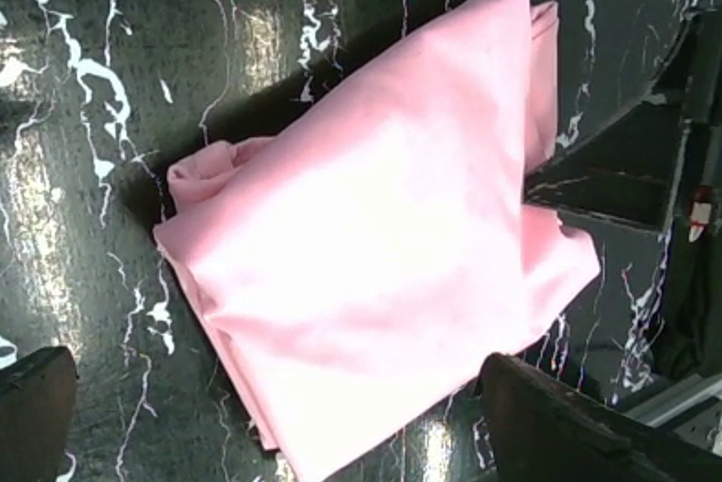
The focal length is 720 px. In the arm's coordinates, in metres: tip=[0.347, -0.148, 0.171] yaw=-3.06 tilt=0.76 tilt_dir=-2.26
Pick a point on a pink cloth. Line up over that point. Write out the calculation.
Pink cloth: at (356, 253)
Going straight down, the gripper lands at: (56, 197)
Error right in the picture ≈ 0.117 m
Error up in the picture ≈ -0.033 m
Picture right, in the arm's axes = (cos(yaw), sin(yaw)) = (cos(-3.06), sin(-3.06)) = (-0.997, -0.082)
Picture up, in the arm's axes = (-sin(yaw), cos(yaw)) = (0.082, -0.997)
Move = error right × picture right + error up × picture up = 0.117 × (-0.997, -0.082) + (-0.033) × (0.082, -0.997) = (-0.119, 0.023) m
Goal = tip + move = (0.347, -0.148) + (-0.119, 0.023) = (0.228, -0.125) m
Distance to move = √((-0.119)² + 0.023²) = 0.121 m
Lined up before moving (within 0.02 m)? 0.121 ≥ 0.02, so no
